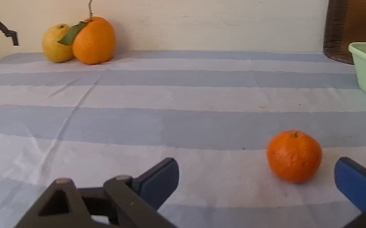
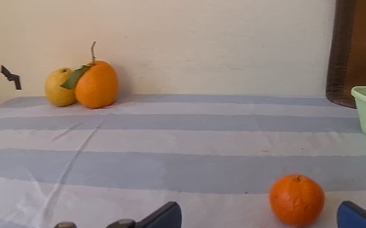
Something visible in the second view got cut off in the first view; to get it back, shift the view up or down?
Up.
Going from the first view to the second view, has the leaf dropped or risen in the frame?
Dropped.
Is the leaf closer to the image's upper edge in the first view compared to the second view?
Yes.
